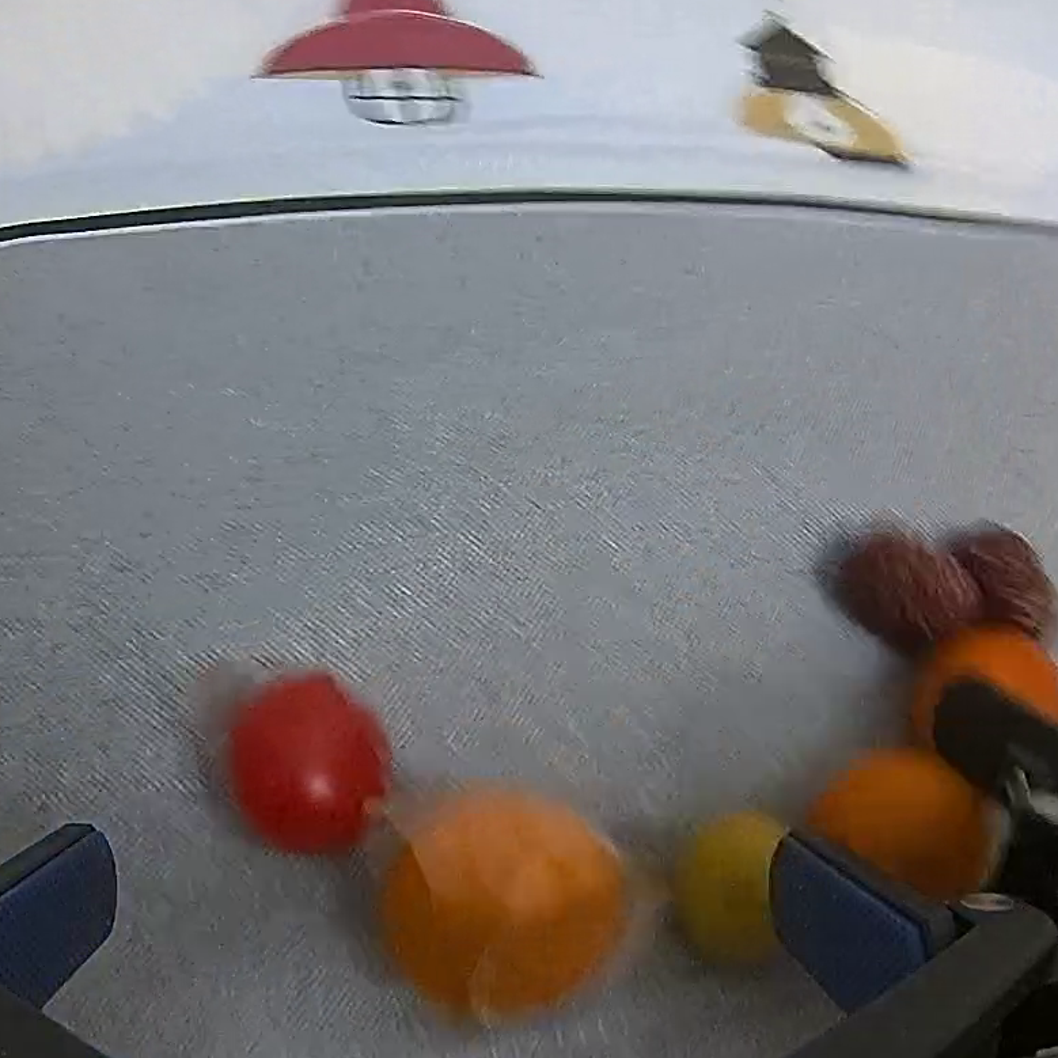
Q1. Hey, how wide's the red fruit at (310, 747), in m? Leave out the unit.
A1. 0.027

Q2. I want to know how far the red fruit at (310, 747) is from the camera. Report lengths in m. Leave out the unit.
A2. 0.163

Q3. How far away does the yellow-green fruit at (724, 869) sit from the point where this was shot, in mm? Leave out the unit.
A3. 171

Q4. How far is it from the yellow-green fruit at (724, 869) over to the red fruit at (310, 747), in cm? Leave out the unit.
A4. 7.6

